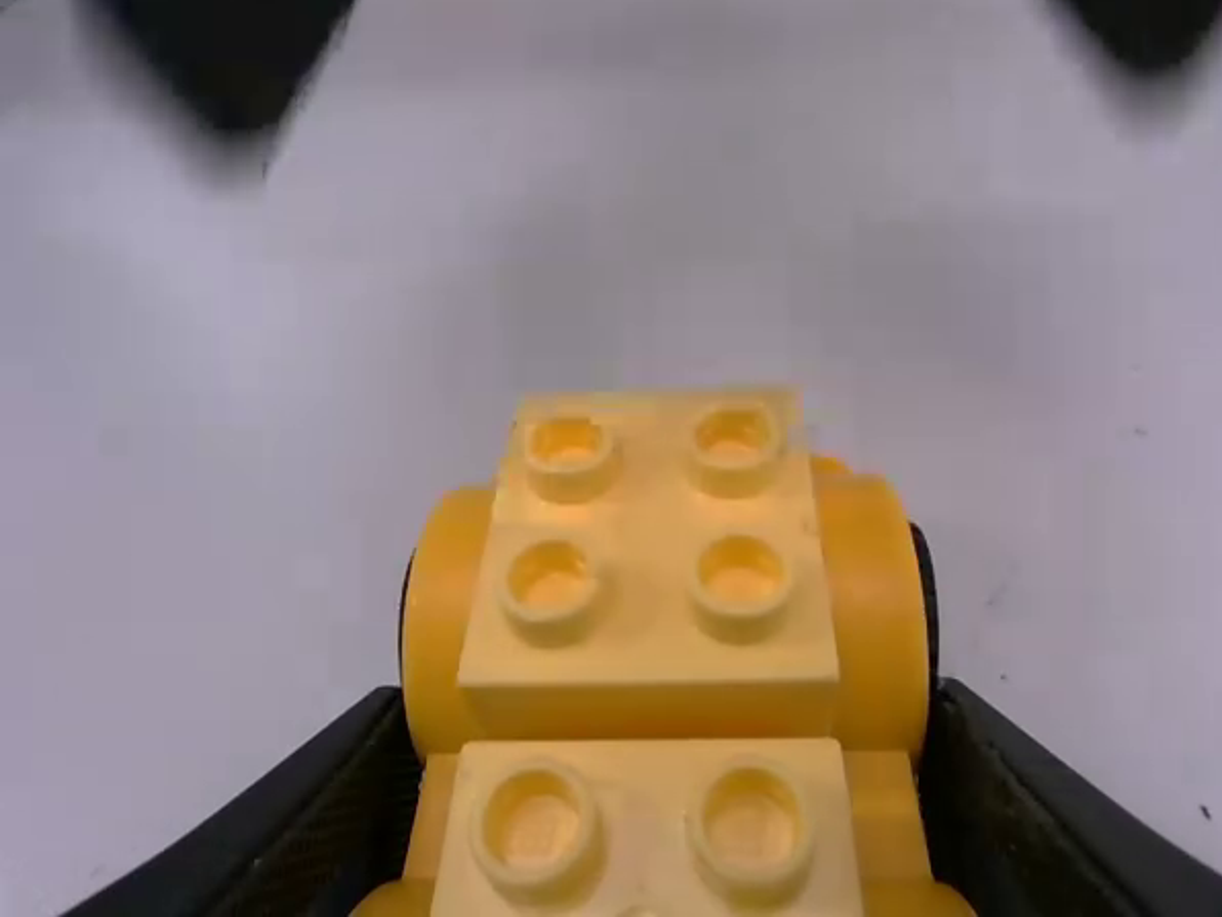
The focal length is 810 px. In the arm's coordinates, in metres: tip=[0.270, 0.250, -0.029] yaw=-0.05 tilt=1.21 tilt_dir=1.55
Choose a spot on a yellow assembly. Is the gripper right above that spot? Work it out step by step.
Yellow assembly: at (653, 641)
Going straight down, the gripper lands at: (664, 729)
Gap right in the picture ≈ 0.001 m
Gap up in the picture ≈ -0.002 m
Picture right, in the arm's axes = (cos(yaw), sin(yaw)) = (cos(-0.05), sin(-0.05)) = (0.999, -0.050)
Picture up, in the arm's axes = (-sin(yaw), cos(yaw)) = (0.050, 0.999)
Move = gap right * picture right + gap up * picture up = 0.001 * (0.999, -0.050) + (-0.002) * (0.050, 0.999) = (0.001, -0.002) m
Goal = tip + move = (0.270, 0.250) + (0.001, -0.002) = (0.271, 0.248) m
Length of the move = sqrt(0.001^2 + (-0.002)^2) = 0.002 m
Lined up (within 0.02 m)? 0.002 < 0.02, so yes
